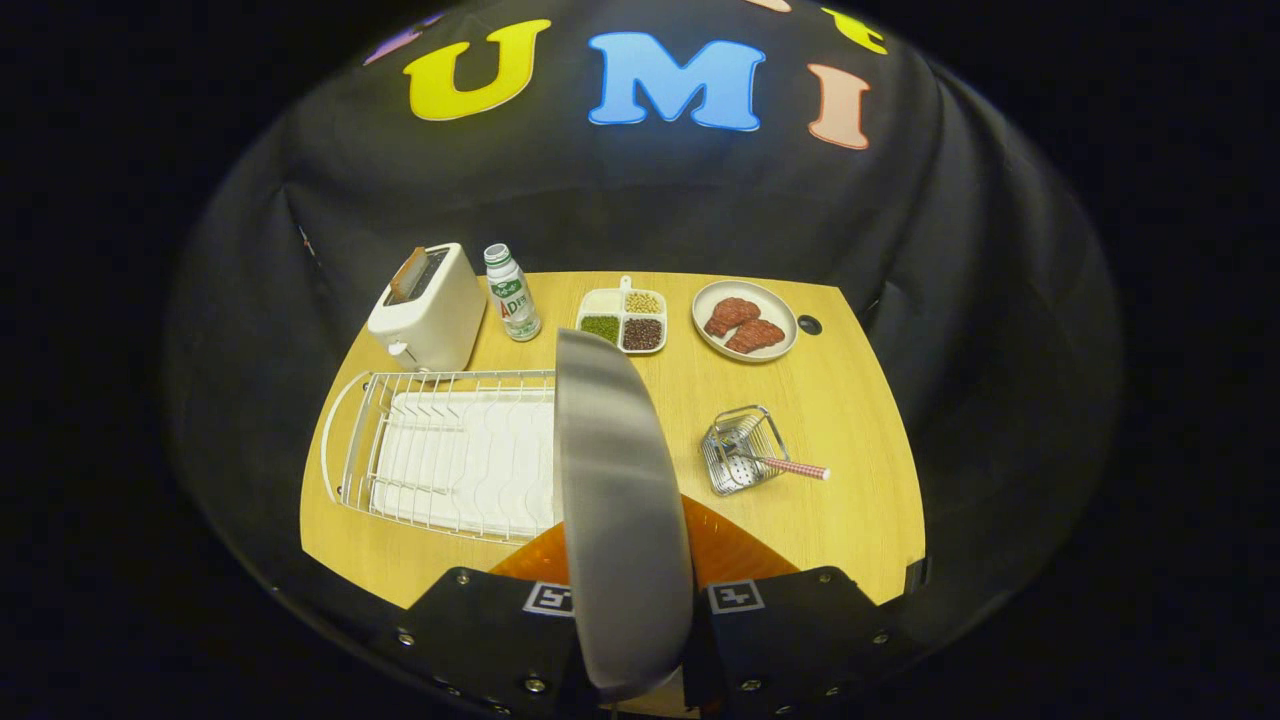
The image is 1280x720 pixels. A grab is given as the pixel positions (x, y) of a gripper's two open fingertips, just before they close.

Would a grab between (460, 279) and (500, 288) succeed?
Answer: No

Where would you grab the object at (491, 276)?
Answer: [[481, 274], [520, 260]]

